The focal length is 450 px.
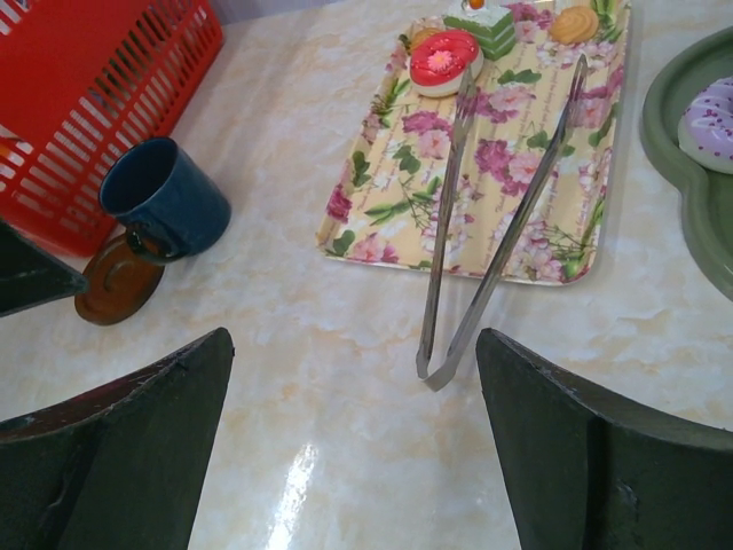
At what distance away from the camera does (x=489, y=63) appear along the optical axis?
417 millimetres

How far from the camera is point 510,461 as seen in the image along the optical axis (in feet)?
0.387

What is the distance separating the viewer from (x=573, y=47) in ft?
1.281

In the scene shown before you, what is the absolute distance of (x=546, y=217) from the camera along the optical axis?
323mm

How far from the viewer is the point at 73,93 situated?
1.490ft

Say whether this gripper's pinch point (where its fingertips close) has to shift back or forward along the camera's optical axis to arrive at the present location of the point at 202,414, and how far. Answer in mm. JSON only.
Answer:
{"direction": "back", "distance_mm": 29}

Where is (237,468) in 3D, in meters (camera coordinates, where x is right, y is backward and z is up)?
(-0.093, -0.322, -0.137)

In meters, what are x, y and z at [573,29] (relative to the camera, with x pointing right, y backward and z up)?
(0.183, -0.392, 0.221)

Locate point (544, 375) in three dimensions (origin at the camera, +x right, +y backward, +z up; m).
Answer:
(0.041, -0.103, -0.022)

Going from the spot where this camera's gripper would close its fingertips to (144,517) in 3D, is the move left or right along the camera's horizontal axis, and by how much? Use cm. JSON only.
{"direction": "left", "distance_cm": 4.1}

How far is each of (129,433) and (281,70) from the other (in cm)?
55.8

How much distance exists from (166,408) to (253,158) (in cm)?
43.0

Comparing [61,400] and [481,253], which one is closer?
[481,253]

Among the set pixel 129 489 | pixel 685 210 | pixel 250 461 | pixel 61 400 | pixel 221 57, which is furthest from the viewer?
pixel 221 57

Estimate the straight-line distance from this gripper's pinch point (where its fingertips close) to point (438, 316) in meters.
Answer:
0.181

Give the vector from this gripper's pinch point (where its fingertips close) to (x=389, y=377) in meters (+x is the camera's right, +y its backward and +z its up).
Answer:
(0.020, -0.164, -0.049)

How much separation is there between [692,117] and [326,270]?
0.912 ft

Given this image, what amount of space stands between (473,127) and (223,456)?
0.333 m

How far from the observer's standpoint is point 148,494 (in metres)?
0.090

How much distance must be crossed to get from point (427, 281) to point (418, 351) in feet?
0.184

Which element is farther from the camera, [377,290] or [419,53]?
[419,53]

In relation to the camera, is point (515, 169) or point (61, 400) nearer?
point (515, 169)

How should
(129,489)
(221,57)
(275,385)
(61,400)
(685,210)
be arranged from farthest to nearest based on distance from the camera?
(221,57) → (61,400) → (275,385) → (685,210) → (129,489)

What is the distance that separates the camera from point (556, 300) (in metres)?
0.296

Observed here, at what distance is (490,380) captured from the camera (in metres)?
0.136

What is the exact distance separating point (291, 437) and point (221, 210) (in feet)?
0.771

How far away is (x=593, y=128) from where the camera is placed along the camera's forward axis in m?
0.344
